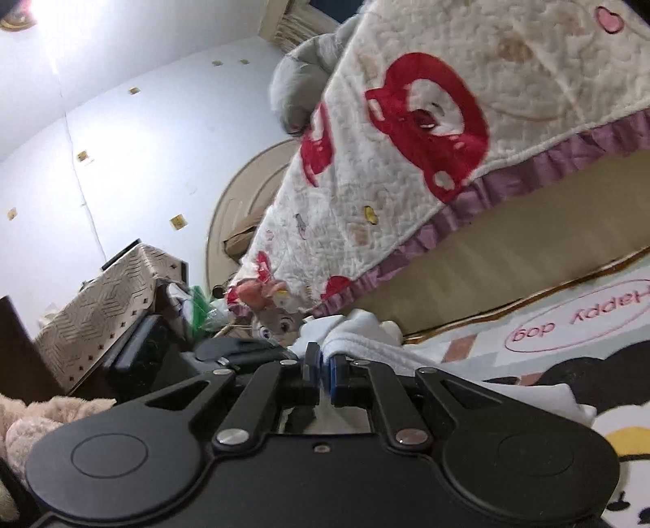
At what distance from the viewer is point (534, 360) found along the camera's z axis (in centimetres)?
33.2

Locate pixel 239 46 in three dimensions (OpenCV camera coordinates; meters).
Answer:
(-0.803, -2.306, 2.238)

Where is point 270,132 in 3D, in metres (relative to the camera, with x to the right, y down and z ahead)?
(-0.371, -1.096, 2.023)

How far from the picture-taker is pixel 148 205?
5.131 ft

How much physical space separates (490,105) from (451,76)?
0.072 metres

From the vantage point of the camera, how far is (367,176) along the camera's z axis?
0.559 m

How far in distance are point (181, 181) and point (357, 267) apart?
147.2 centimetres

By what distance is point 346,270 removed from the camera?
2.560ft

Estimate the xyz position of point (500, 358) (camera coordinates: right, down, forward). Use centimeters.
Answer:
(28.1, 12.1, 40.3)

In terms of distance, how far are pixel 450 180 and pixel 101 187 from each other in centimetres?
195.2

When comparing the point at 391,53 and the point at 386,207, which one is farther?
the point at 386,207

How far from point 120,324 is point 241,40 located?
9.768 ft

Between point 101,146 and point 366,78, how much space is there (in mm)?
2025

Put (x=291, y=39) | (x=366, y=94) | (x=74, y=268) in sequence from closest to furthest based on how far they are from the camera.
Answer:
(x=366, y=94)
(x=74, y=268)
(x=291, y=39)

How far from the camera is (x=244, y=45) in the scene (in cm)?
226.4

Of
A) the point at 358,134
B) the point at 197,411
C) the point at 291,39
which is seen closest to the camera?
the point at 197,411

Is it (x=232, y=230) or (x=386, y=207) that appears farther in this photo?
(x=232, y=230)

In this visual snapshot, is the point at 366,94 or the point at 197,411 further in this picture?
the point at 366,94

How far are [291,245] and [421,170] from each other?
21.21 inches

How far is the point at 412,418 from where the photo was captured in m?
0.062

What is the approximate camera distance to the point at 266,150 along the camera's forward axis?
1847mm

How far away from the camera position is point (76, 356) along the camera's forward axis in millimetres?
642

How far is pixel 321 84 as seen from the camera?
61.5 centimetres
